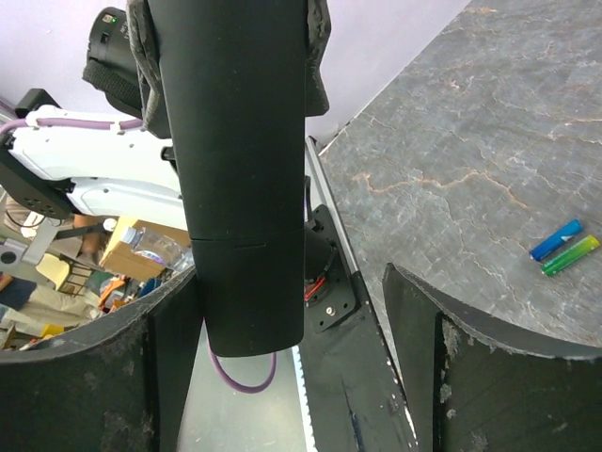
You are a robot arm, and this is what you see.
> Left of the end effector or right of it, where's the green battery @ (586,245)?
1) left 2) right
2
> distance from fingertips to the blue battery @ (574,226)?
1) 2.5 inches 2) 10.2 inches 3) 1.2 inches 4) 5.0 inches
2
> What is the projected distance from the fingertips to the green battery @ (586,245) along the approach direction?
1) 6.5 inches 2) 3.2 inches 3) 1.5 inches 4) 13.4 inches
2
